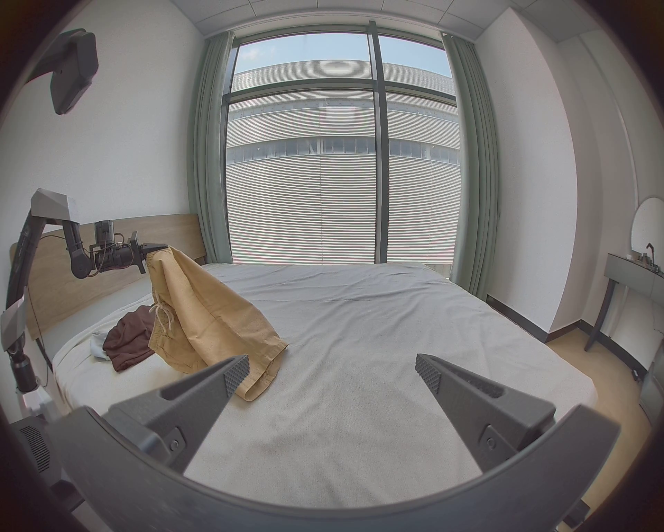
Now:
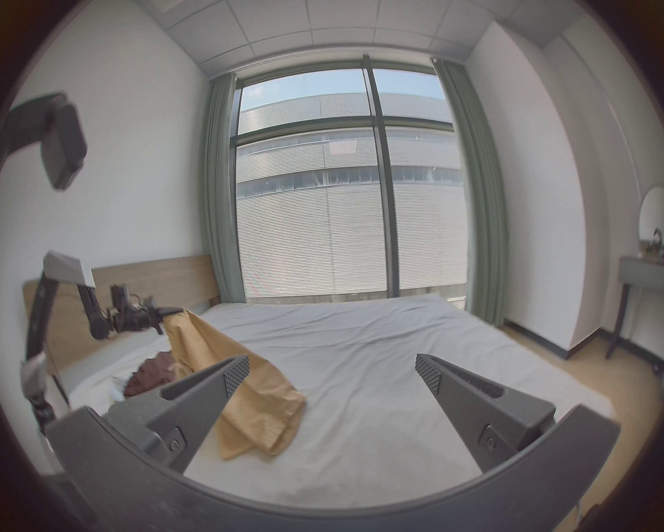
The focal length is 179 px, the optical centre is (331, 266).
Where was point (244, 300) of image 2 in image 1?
[231, 261]
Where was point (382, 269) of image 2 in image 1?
[371, 242]
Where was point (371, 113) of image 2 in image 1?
[373, 80]
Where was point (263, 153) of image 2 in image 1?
[256, 117]
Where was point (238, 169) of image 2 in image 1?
[229, 131]
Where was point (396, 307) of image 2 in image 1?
[382, 271]
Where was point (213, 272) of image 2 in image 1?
[200, 233]
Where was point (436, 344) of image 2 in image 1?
[419, 305]
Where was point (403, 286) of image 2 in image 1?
[389, 260]
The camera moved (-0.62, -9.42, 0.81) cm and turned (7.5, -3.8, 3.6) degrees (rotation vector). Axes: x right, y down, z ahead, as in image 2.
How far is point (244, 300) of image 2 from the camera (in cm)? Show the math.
Match in image 1: (231, 261)
Lens distortion: too large to triangulate
Estimated depth ~ 156.7 cm
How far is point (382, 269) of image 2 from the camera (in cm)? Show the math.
Match in image 1: (371, 242)
Lens distortion: small
Without the rotation = (371, 242) rotated by (-7.5, 3.8, -3.6) degrees = (382, 263)
Disparity in y = 263 - 269 = -6 px, too small to triangulate
Estimated depth ~ 159.1 cm
